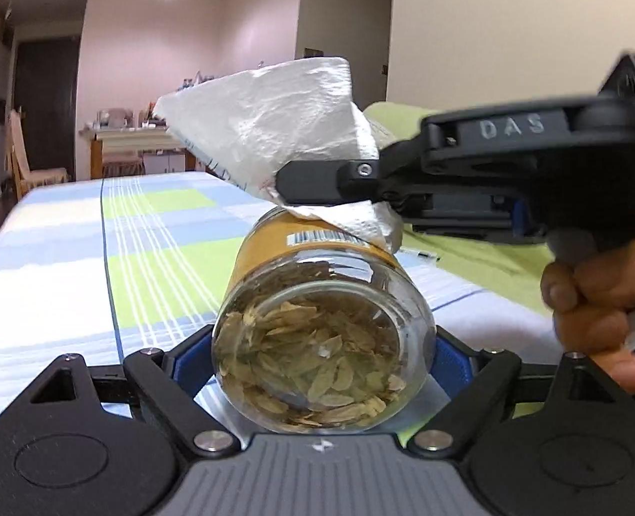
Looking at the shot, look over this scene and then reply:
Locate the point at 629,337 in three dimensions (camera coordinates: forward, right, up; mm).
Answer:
(111, 128, -35)

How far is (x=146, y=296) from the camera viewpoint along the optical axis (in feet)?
0.92

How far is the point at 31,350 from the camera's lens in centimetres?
18.2

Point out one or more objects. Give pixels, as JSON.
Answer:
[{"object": "white paper towel", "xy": [269, 128]}]

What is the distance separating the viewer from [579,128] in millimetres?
84

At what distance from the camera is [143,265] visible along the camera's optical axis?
1.100 feet

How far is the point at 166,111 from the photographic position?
149 millimetres

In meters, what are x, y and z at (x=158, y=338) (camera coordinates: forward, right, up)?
(0.227, -0.105, -0.054)

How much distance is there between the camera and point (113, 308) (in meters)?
0.26

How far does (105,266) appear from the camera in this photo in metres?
0.33

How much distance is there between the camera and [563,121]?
8.7 cm

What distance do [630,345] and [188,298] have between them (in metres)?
0.29
